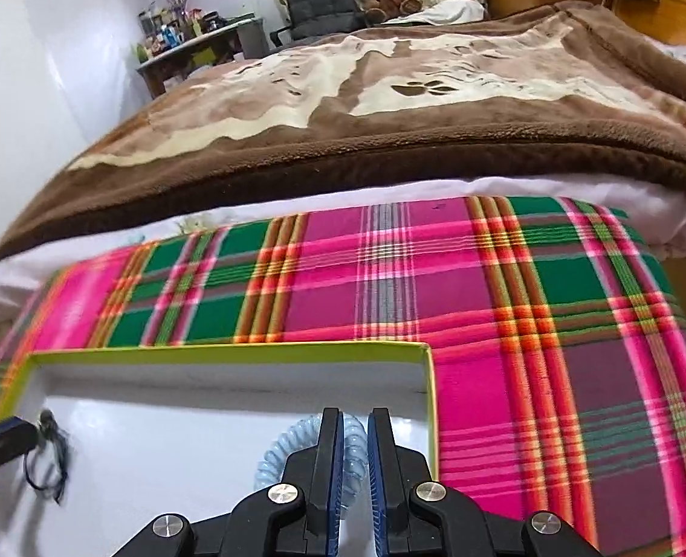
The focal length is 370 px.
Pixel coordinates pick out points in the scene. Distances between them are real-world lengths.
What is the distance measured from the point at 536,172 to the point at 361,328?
0.849 ft

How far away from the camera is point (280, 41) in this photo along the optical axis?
1.931m

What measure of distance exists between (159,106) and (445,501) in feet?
4.089

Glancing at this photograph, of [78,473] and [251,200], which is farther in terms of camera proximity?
[251,200]

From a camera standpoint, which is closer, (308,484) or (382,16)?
(308,484)

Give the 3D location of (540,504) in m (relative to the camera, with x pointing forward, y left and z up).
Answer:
(0.106, -0.075, -0.082)

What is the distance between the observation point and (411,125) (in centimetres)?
47.1

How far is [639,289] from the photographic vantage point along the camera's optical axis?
159 mm

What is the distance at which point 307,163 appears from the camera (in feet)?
1.266

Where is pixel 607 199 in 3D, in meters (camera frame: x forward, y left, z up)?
(0.303, -0.266, 0.091)

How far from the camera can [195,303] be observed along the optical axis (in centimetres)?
23.3

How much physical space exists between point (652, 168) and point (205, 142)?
682 mm

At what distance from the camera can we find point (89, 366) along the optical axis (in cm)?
18.7

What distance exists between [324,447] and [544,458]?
0.307 ft

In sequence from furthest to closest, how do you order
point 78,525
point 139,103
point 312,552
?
1. point 139,103
2. point 78,525
3. point 312,552

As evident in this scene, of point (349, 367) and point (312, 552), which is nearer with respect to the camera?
point (312, 552)

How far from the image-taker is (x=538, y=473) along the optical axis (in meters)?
0.115

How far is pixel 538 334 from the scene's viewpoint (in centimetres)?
15.8

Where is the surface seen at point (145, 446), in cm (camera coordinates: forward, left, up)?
(16.1, 10.5, -8.4)

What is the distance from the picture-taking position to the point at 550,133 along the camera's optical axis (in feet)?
1.033

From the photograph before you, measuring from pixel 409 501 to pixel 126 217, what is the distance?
20.12 inches

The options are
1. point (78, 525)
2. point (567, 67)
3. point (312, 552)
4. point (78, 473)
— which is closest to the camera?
point (312, 552)

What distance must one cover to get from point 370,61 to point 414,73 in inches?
8.35
